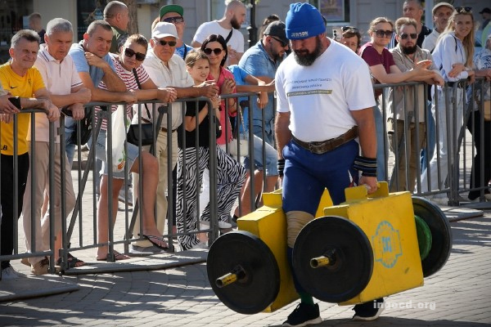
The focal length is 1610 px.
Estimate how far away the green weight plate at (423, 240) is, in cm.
990.8
